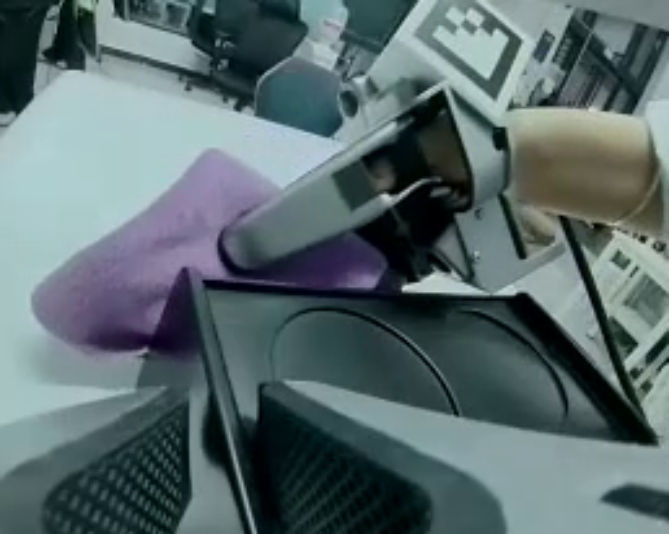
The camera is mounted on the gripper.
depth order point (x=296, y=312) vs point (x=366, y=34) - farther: point (x=366, y=34)
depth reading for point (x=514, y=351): 19.6 centimeters
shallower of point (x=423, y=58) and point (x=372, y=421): point (x=372, y=421)
